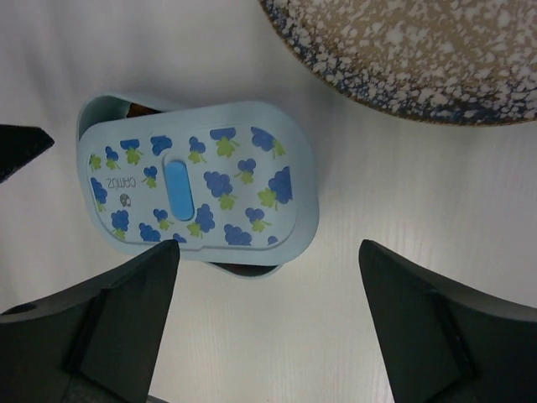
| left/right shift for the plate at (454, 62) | Right by 10.3cm |
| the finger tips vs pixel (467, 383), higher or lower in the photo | Higher |
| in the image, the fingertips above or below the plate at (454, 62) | Below |
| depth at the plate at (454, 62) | 17.9cm |
